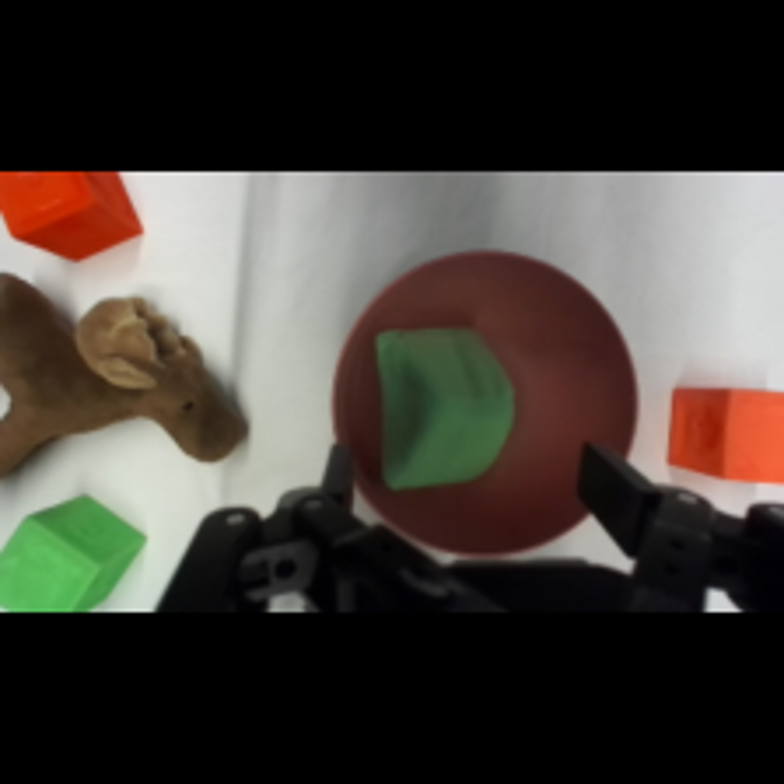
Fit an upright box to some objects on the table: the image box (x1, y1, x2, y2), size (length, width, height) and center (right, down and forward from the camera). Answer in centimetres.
- red bowl: [332, 252, 637, 556], [17.5, 17.1, 6.0], [5.2, 0.8, 27.6] cm

